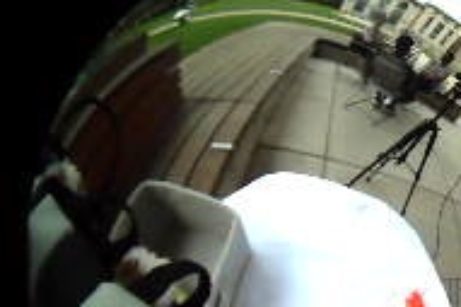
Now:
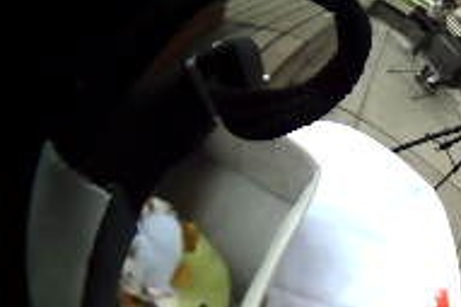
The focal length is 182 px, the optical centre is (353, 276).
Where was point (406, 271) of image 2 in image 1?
[370, 280]
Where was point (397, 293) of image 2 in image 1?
[365, 302]
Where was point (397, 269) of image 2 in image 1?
[359, 280]
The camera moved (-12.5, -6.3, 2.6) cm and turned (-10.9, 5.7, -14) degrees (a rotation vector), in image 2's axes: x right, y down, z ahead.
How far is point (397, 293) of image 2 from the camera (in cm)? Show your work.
In image 1: (365, 302)
Lens distortion: small
Corrected for the turn = (365, 302) rotated by (10.9, -5.7, 14) degrees = (345, 267)
Parallax in x = 345 − 397 = -52 px
Pixels from centre = 345 − 353 = -8 px
Depth = (focal length × move right − pixels from centre × move ahead) / parallax = (182 × (-12.5) − (-8) × 2.6) / (-52) = (-2275 − (-20.8)) / (-52) = -2254.2 / (-52) = 43.3 cm
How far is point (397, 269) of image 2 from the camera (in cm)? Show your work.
In image 1: (359, 280)
Lens distortion: small
Corrected for the turn = (359, 280) rotated by (10.9, -5.7, 14) degrees = (344, 245)
Parallax in x = 344 − 397 = -53 px
Pixels from centre = 344 − 353 = -9 px
Depth = (focal length × move right − pixels from centre × move ahead) / parallax = (182 × (-12.5) − (-9) × 2.6) / (-53) = (-2275 − (-23.4)) / (-53) = -2251.6 / (-53) = 42.5 cm
